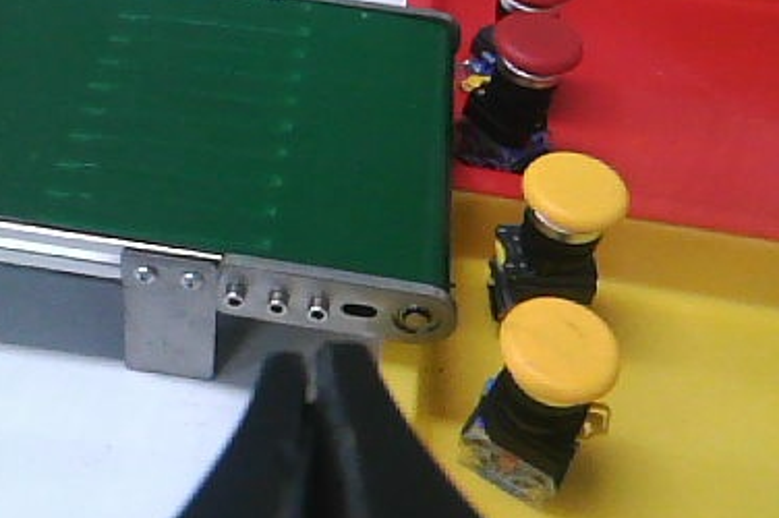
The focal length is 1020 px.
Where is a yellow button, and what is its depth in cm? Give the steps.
Pixel: (558, 351)
Endpoints: (502, 351), (618, 351)
Span in pixels = 618 − 502 = 116 px
Physical span ≈ 3.6 cm
Depth = focal length × physical span ÷ span in pixels = 1020 × 3.6 ÷ 116 = 31.7 cm
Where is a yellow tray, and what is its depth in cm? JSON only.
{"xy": [775, 504], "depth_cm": 36.8}
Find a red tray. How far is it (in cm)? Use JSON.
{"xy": [775, 81], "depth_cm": 54.5}
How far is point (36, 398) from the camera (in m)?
0.375
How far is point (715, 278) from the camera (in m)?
0.429
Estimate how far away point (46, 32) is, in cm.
41.2
